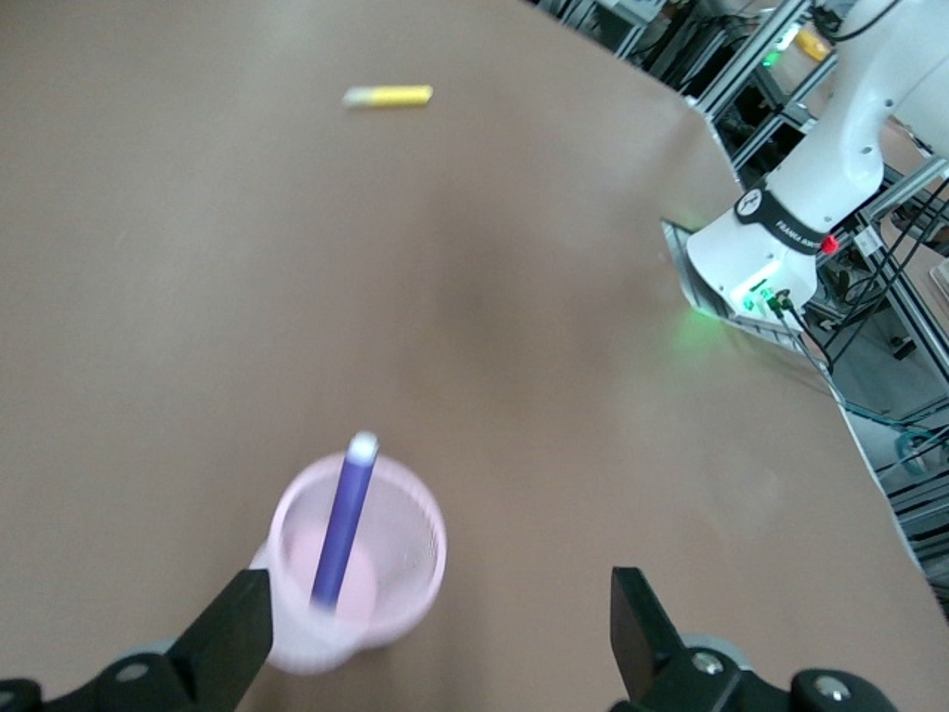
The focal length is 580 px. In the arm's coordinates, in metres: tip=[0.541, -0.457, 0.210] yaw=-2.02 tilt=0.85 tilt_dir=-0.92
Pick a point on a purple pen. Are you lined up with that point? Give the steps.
Purple pen: pixel (364, 445)
Where the gripper would land if it went straight down: (288, 687)
Gap right in the picture ≈ -0.007 m, ignoring height (the point only appears right of the landing spot because of the viewpoint)
Gap up in the picture ≈ 0.086 m
Picture right, in the arm's axes = (cos(yaw), sin(yaw)) = (cos(-2.02), sin(-2.02)) = (-0.434, -0.901)
Picture up, in the arm's axes = (-sin(yaw), cos(yaw)) = (0.901, -0.434)
Move = gap right · picture right + gap up · picture up = -0.007 · (-0.434, -0.901) + 0.086 · (0.901, -0.434) = (0.081, -0.031) m
Goal = tip + move = (0.541, -0.457) + (0.081, -0.031) = (0.622, -0.488) m
Distance to move = √(0.081² + (-0.031)²) = 0.087 m
Lined up (within 0.02 m)? 0.087 ≥ 0.02, so no
